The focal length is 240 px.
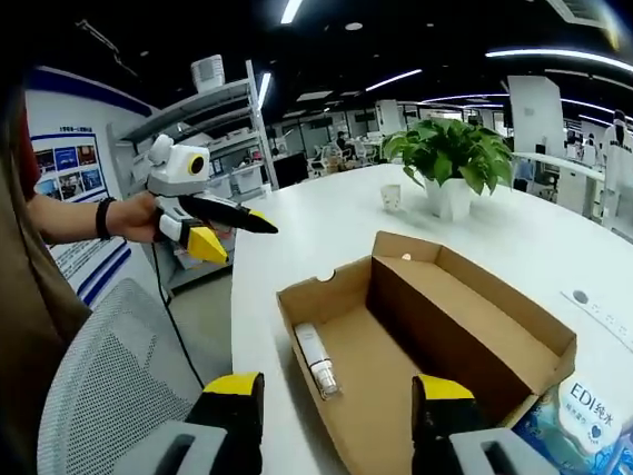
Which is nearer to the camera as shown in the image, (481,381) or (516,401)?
(516,401)

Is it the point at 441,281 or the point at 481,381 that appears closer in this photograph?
the point at 481,381

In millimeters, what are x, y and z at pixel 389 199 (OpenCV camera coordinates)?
(235, -127, 731)

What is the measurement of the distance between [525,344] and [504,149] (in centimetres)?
54.6

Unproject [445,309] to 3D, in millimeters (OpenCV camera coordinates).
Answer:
(136, 74, 213)

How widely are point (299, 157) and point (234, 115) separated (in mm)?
1297

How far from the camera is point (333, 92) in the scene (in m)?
5.029

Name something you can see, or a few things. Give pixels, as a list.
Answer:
- blue soft pack [594,425]

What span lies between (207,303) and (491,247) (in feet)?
6.818

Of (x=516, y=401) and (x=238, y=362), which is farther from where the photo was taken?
(x=238, y=362)

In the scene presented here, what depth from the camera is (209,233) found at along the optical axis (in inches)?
8.34

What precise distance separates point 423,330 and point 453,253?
0.601 ft

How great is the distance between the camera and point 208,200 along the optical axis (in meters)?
0.293

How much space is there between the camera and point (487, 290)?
0.936ft

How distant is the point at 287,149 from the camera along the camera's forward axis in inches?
232.69

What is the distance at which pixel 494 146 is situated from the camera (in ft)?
1.532

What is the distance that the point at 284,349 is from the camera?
32.3 centimetres

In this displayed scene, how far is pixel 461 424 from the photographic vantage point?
46 millimetres
